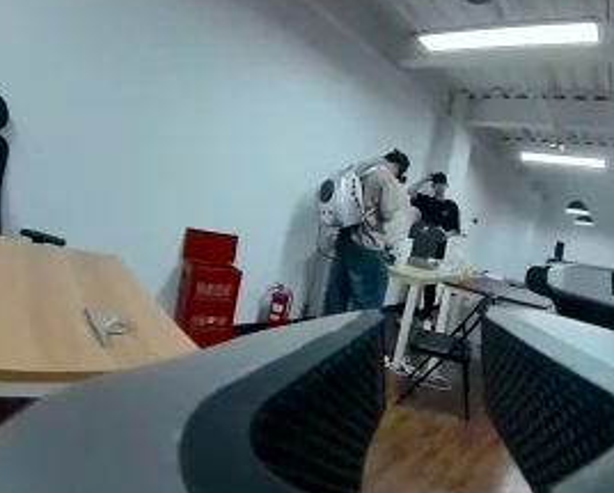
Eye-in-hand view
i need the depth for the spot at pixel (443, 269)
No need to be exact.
around 2.5m

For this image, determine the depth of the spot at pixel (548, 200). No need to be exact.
around 3.6m

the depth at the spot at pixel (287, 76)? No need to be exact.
around 2.1m

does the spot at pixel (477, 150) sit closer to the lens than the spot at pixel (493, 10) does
nope

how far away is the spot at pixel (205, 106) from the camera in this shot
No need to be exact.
around 1.9m

